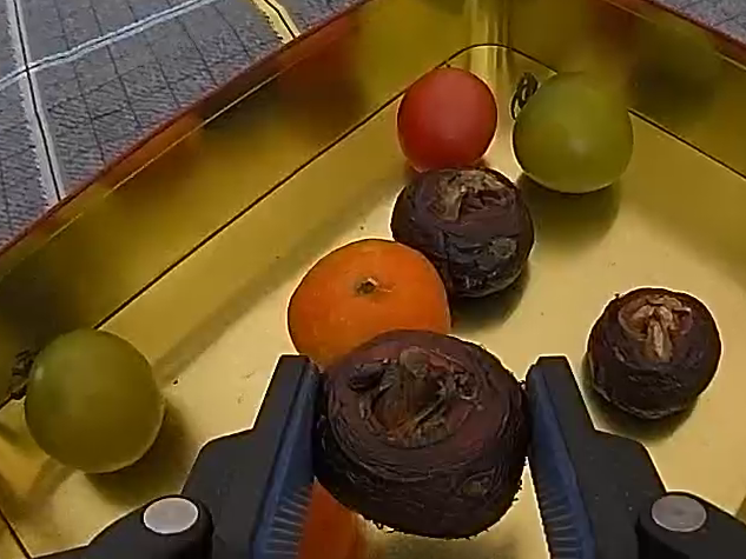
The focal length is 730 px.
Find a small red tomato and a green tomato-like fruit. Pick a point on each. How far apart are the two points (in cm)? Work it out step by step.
Small red tomato: at (447, 118), depth ≈ 21.5 cm
Green tomato-like fruit: at (93, 400), depth ≈ 15.2 cm
Difference in the image plane ≈ 11.0 cm
Depth difference = 21.5 - 15.2 = 6.3 cm
Distance = √(difference in the image plane² + depth difference²) = √(11.0² + 6.3²) = 12.7 cm
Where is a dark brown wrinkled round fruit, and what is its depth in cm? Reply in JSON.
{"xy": [423, 436], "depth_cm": 10.4}
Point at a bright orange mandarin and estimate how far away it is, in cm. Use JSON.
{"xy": [368, 306], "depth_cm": 16.6}
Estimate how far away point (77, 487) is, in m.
0.171
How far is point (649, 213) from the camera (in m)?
0.221
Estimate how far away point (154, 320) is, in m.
0.202
